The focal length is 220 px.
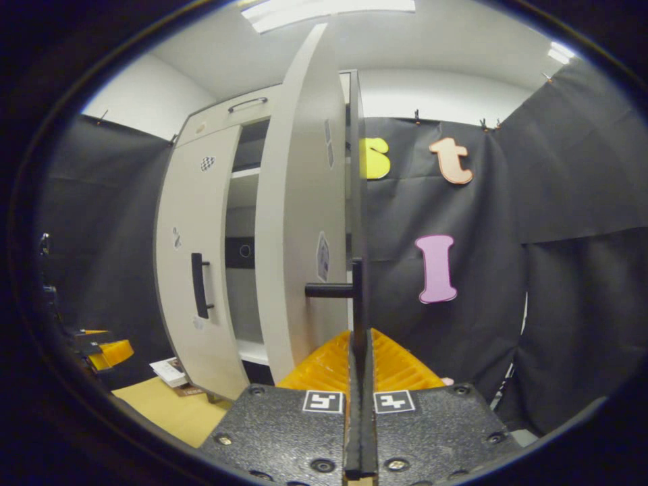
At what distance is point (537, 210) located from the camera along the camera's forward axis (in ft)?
1.811

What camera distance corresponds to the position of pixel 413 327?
761 mm

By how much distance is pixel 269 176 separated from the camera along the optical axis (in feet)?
0.330

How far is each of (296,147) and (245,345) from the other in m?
0.580

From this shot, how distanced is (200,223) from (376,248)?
0.642 m

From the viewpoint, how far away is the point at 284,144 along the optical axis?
0.101m

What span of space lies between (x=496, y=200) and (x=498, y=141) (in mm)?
417

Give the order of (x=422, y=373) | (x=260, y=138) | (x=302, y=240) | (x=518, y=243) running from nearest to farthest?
(x=422, y=373) < (x=302, y=240) < (x=260, y=138) < (x=518, y=243)

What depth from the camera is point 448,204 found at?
794 mm

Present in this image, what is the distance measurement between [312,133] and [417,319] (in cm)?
85.1

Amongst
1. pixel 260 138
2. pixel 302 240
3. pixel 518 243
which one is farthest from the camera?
pixel 518 243

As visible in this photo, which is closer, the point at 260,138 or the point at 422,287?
the point at 260,138

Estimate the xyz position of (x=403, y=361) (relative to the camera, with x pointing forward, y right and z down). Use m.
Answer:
(0.093, 0.040, 0.072)

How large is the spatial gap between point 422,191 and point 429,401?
92.0cm

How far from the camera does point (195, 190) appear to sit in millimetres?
424

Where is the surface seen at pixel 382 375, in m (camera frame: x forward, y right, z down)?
(0.084, 0.026, 0.074)

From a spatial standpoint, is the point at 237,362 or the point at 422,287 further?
the point at 422,287

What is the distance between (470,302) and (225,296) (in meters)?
0.872

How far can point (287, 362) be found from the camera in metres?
0.094

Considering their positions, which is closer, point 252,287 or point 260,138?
point 260,138

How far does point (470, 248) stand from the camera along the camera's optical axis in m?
0.743

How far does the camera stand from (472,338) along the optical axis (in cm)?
68.6

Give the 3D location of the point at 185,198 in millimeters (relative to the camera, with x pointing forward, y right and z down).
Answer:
(429, -334, -118)
